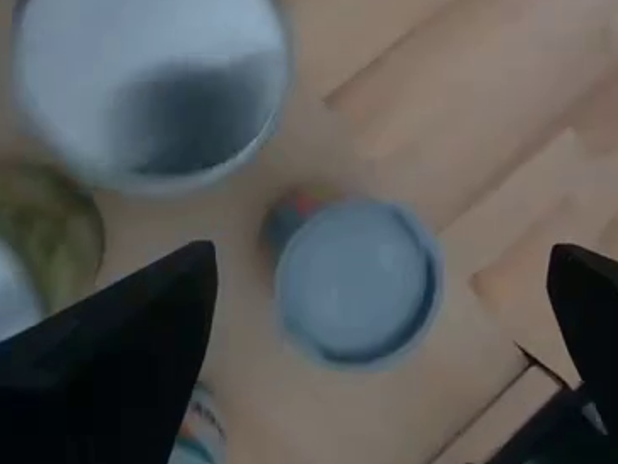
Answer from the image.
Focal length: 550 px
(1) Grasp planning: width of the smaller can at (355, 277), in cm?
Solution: 6.1
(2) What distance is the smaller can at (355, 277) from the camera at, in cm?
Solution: 20.2
